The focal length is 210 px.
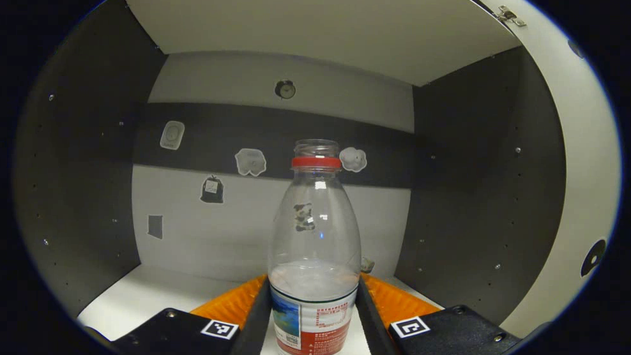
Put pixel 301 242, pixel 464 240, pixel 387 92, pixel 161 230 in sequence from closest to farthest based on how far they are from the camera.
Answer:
pixel 301 242 < pixel 464 240 < pixel 161 230 < pixel 387 92

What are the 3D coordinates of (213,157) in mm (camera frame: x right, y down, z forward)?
(-160, -36, 292)

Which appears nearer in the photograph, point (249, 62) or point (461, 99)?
point (461, 99)

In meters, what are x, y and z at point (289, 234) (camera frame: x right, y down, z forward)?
(-0.015, 0.037, 0.113)

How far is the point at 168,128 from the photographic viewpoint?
26.8 cm

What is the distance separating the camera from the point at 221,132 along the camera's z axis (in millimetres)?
292

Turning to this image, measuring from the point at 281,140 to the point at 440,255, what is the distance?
13.08 inches

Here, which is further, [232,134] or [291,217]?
[232,134]

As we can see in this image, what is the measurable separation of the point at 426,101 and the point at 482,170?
0.193 metres

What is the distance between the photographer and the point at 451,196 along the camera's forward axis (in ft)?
0.862

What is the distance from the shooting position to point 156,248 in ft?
0.902

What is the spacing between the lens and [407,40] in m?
0.209

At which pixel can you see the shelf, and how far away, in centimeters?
[160,291], 20.5 centimeters

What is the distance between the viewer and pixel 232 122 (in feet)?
0.966

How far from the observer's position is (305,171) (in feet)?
0.408

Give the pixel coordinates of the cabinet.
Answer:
[313,13]

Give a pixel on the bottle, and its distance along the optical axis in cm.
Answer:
[313,262], 10.6 cm

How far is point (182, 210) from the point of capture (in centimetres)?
28.5

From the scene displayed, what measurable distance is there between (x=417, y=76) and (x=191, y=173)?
0.444m

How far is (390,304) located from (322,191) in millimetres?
87
